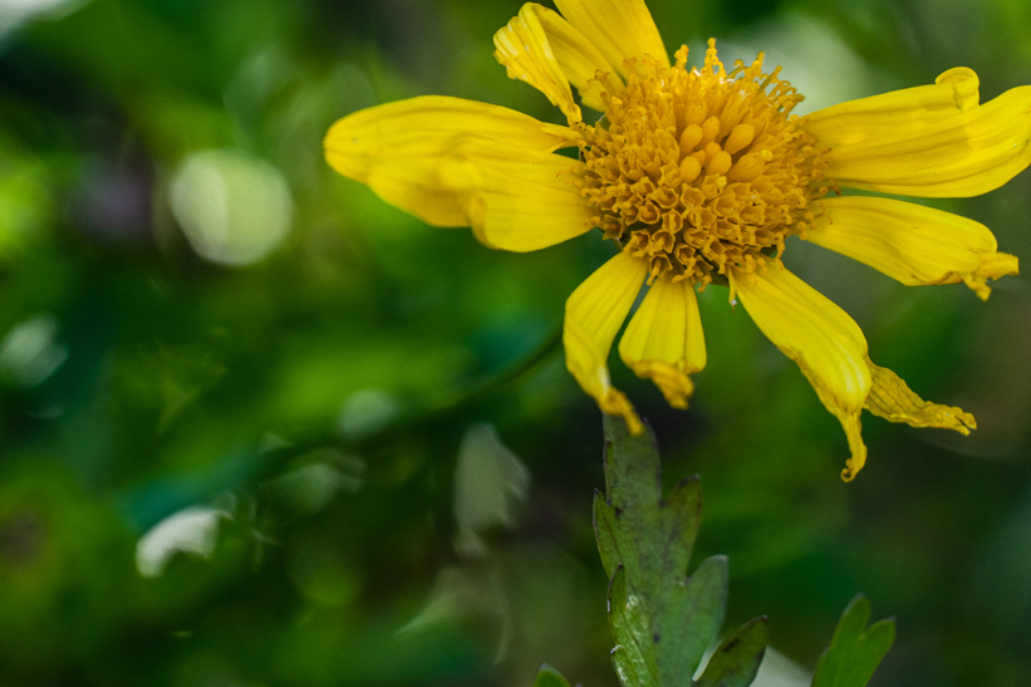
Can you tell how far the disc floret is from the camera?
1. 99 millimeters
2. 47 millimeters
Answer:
1
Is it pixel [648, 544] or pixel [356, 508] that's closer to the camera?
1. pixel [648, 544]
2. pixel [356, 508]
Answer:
1
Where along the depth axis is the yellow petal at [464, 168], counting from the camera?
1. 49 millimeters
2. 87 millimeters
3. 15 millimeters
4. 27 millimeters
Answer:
2
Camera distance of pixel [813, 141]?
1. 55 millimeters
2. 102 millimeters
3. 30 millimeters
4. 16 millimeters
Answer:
2
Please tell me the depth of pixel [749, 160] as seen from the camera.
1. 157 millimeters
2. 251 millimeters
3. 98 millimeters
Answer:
3
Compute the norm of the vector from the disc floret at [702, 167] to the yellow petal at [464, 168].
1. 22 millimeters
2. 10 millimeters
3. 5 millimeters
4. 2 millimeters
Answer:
1
